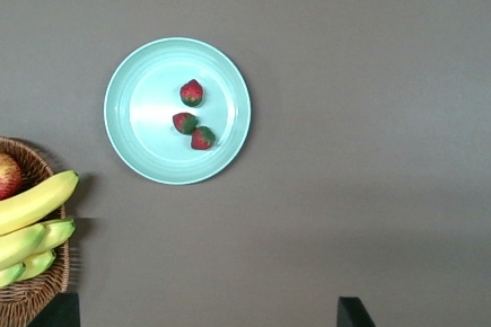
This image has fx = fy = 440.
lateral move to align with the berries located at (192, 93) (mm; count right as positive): -50
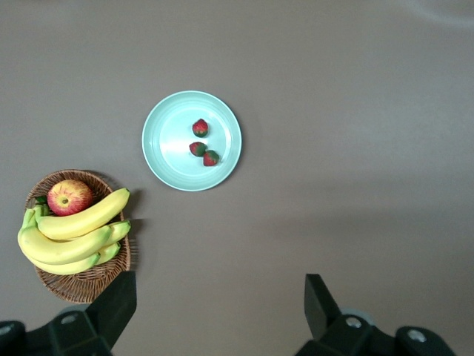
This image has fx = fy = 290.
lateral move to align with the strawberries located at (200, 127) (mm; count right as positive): -66
